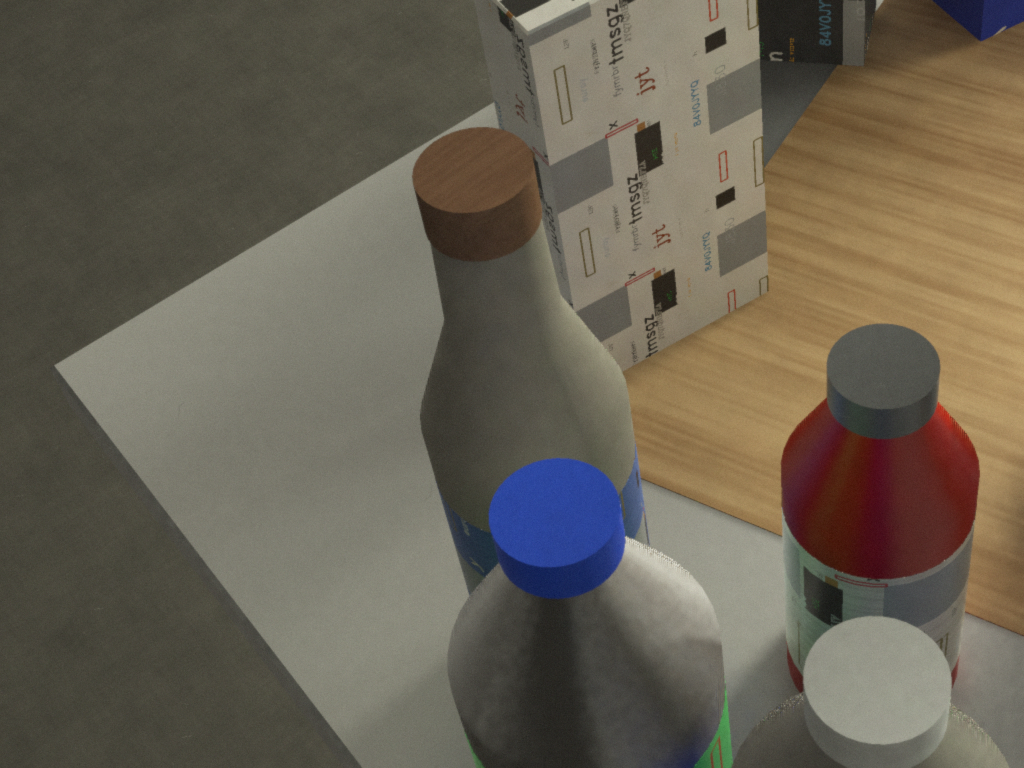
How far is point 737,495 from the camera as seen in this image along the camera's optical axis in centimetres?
63.2

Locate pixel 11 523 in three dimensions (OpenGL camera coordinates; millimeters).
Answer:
(-439, -122, -1524)

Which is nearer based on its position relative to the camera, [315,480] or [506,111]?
[506,111]

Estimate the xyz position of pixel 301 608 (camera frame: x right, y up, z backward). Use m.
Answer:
(-0.076, -0.081, -0.628)

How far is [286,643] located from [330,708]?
3.3cm

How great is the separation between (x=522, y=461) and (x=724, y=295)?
0.750 ft

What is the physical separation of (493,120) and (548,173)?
20.2 centimetres

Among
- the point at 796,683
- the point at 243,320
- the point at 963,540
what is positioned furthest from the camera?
the point at 243,320

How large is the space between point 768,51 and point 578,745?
1.445 ft

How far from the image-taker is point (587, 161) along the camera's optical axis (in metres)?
0.588

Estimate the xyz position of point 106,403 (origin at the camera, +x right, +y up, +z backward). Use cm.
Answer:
(-16.4, -0.8, -70.4)

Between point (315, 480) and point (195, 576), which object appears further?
point (195, 576)

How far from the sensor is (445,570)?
24.80 inches

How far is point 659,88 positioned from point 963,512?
18.3 centimetres

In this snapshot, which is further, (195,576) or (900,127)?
(195,576)

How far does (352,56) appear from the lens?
1.866 metres

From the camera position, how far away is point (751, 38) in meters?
0.591

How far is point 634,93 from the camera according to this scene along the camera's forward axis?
1.898ft

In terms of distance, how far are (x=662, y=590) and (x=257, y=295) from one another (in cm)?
35.4

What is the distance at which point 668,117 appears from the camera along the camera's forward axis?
0.595 m

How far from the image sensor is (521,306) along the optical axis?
442 mm

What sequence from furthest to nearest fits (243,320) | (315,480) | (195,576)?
(195,576)
(243,320)
(315,480)

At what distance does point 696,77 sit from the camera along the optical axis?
58.9 centimetres
